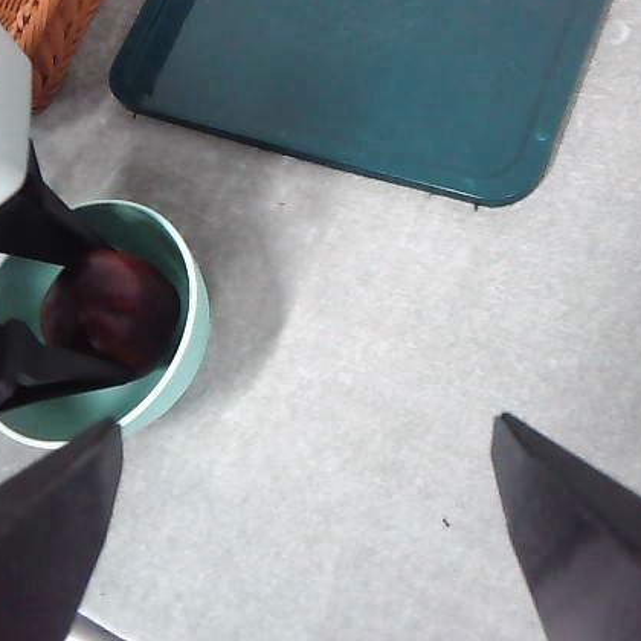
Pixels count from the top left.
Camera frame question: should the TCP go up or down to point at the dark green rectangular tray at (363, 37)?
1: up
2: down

1

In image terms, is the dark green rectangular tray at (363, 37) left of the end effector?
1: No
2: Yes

1

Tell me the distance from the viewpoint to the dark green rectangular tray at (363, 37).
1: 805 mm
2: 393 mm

2

